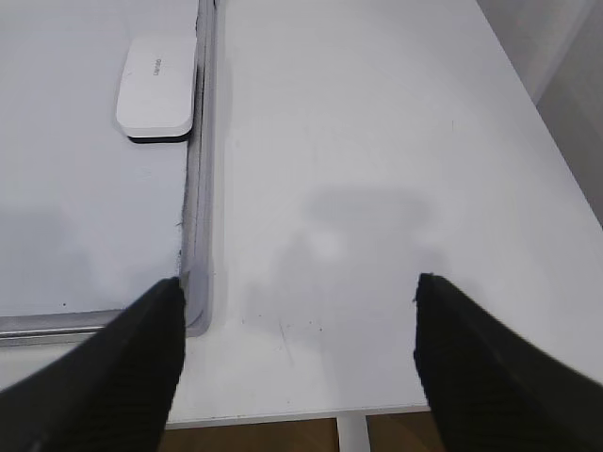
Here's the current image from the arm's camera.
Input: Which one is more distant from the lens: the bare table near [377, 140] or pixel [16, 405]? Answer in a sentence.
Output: The bare table near [377, 140], it's more distant.
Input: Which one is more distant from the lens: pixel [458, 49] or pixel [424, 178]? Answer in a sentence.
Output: Pixel [458, 49], it's more distant.
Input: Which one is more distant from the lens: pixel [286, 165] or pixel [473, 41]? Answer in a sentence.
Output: Pixel [473, 41], it's more distant.
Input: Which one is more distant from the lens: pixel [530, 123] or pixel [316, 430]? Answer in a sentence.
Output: Pixel [530, 123], it's more distant.
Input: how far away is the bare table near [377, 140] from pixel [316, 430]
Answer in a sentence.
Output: They're about 25.0 centimetres apart.
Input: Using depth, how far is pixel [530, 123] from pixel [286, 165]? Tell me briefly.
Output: Best guess: 24.0 centimetres.
